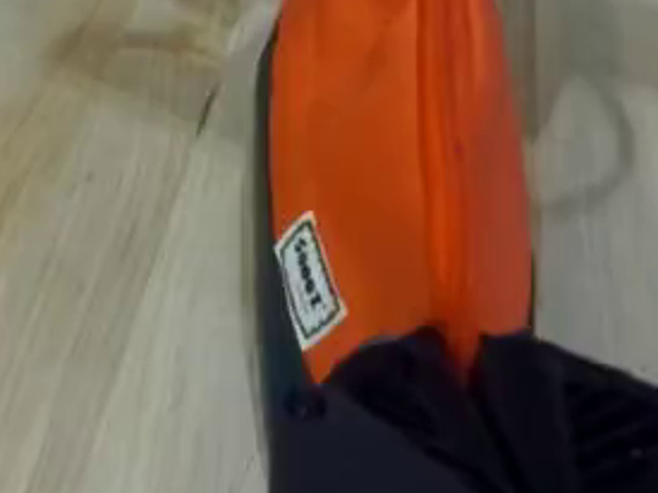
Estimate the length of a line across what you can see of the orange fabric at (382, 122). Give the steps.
Real span ~ 7.7 cm
Opposite edges: (271, 133), (516, 111)
Span in pixels = sqrt((516 - 271)**2 + (133 - 111)**2) = 246 px
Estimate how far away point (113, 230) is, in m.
0.314
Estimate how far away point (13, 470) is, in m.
0.256
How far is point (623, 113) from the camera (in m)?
0.372
